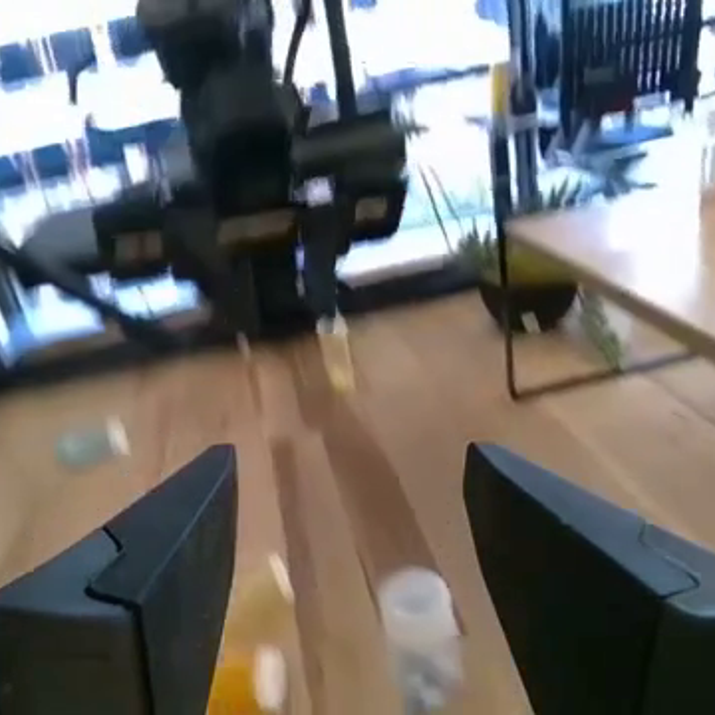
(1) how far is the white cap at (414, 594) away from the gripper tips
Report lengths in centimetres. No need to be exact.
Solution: Close to 20 cm.
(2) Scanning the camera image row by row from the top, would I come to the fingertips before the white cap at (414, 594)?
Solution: Yes.
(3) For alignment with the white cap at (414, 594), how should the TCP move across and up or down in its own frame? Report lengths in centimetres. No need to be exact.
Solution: Move the gripper 4 cm to the right and 14 cm down.
